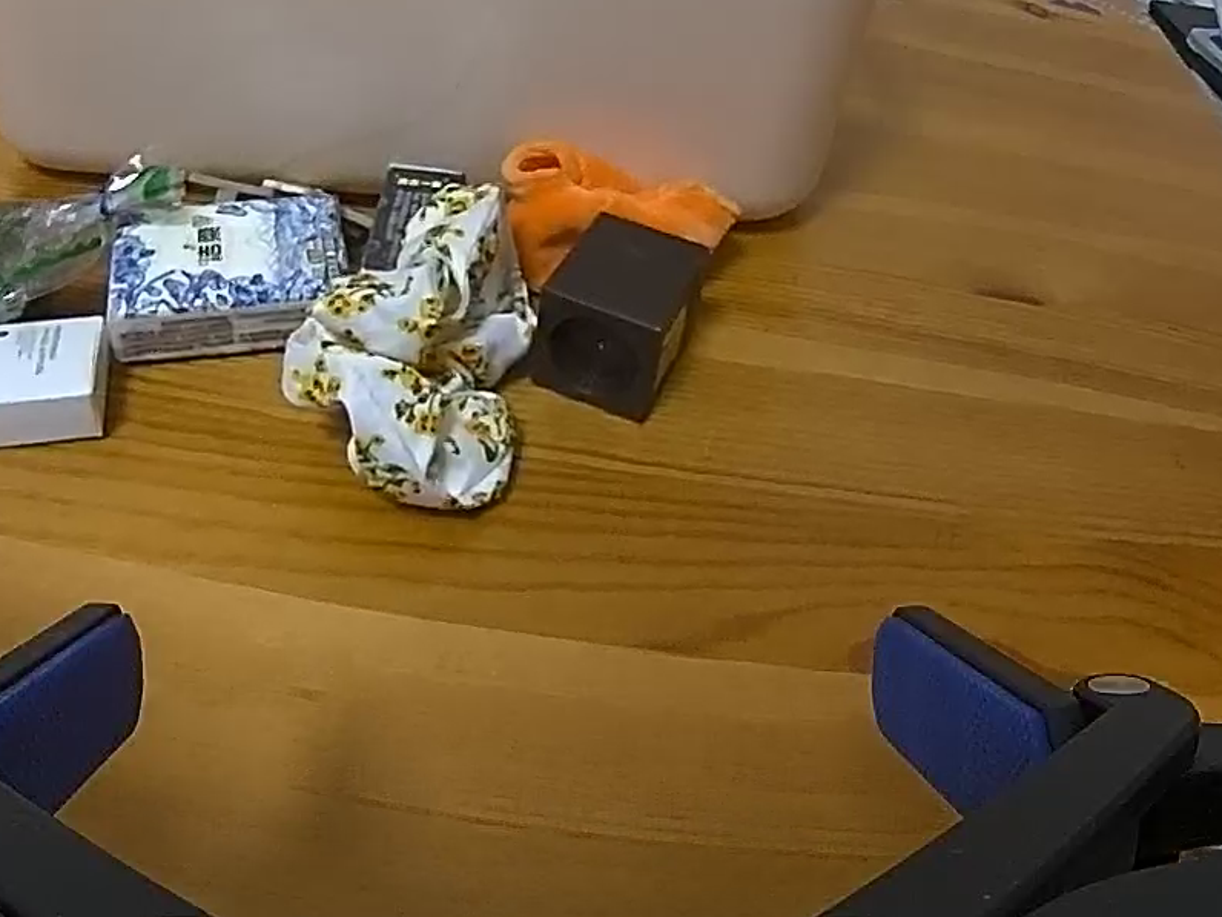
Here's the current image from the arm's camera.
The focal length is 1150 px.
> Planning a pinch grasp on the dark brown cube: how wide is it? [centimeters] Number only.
3.6
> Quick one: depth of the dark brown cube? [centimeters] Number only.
28.2
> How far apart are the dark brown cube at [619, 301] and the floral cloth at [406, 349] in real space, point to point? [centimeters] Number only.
5.6
